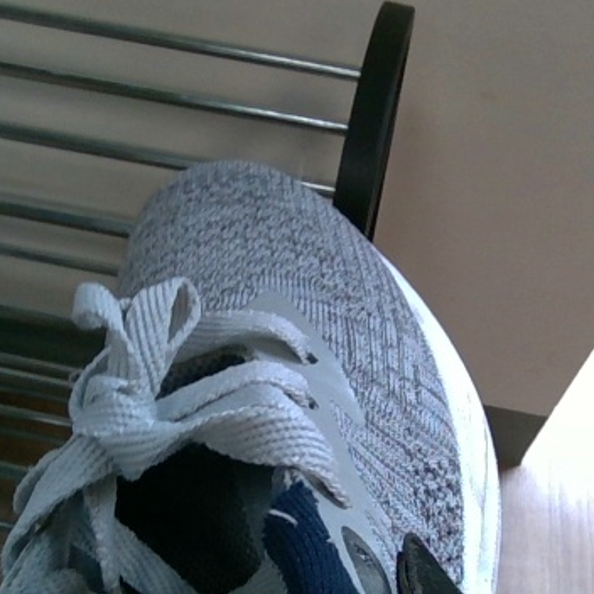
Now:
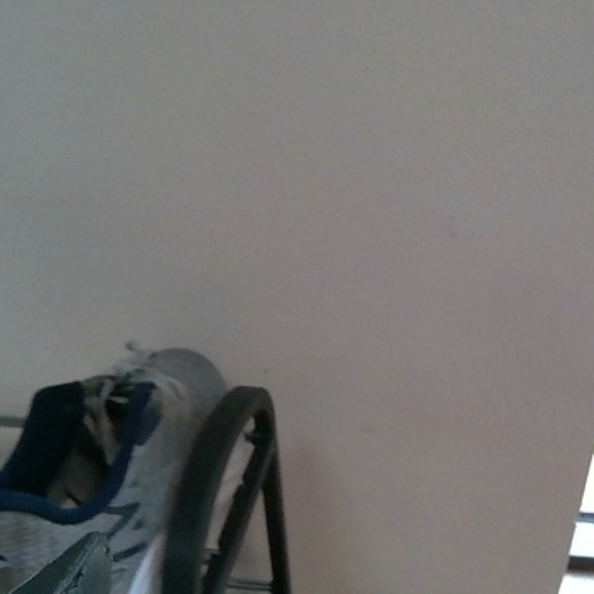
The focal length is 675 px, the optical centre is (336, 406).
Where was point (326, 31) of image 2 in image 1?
out of view
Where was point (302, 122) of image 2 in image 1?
out of view
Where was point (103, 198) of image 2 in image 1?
out of view
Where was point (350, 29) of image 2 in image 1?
out of view
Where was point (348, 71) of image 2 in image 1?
out of view
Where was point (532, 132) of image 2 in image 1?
out of view
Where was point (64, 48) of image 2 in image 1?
out of view
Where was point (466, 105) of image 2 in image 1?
out of view
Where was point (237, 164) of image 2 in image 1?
out of view
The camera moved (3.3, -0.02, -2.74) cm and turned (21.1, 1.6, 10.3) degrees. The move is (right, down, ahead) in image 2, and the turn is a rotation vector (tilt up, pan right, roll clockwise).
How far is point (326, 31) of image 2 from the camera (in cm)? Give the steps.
Match in image 1: out of view, so can't triangulate
Estimated depth ≈ 39.4 cm
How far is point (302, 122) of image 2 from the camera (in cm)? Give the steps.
Match in image 1: out of view, so can't triangulate
Estimated depth ≈ 42.4 cm
